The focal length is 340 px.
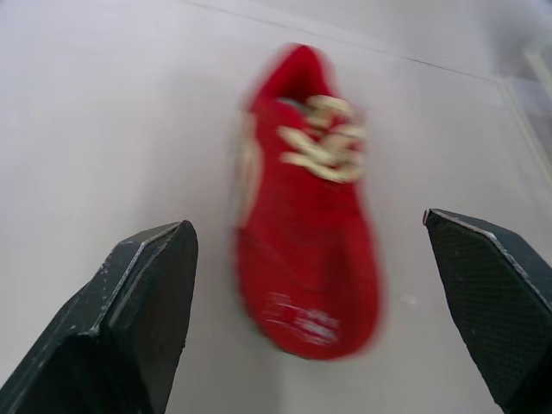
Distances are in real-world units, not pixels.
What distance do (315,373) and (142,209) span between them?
0.349 ft

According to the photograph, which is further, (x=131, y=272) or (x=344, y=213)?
(x=344, y=213)

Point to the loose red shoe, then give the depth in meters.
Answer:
(306, 224), 0.162 meters

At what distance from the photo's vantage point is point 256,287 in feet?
0.50

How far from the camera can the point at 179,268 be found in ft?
0.27

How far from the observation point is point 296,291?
152mm

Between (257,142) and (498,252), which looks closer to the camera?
(498,252)

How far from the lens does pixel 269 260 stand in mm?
157

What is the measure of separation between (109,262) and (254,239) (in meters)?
0.10

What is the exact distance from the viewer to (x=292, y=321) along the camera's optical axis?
149mm

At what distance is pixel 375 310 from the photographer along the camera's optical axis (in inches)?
5.64

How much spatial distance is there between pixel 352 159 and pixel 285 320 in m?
0.08

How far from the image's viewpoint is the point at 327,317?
0.15m

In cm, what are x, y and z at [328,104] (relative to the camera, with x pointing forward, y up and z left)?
(17.4, 5.2, -2.6)

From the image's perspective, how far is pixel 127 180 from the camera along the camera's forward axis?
16.4 centimetres

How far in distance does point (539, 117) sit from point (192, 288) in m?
0.36

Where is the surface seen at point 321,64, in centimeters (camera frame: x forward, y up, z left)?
(19.6, 8.2, -2.5)

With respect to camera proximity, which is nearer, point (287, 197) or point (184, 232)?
point (184, 232)
